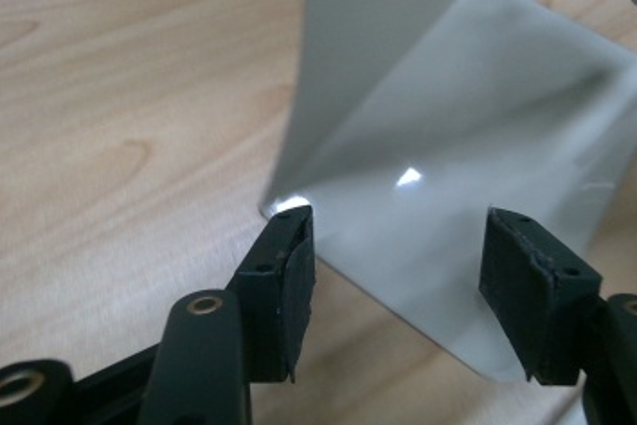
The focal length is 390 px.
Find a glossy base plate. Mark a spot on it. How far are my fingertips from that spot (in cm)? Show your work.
Where the fingertips would meet: at (395, 242), depth ≈ 11.4 cm
Glossy base plate: at (474, 107), depth ≈ 13.6 cm
Ahead = object depth − fingertip depth = 13.6 − 11.4 = 2.2 cm
Right of the fingertips ≈ 2.9 cm
Down from the fingertips ≈ -4.6 cm
Total distance = √(ahead² + right² + down²) = √(2.2² + 2.9² + (-4.6)²) = 5.9 cm
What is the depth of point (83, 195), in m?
0.112
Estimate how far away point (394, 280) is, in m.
0.110
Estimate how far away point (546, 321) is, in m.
0.070
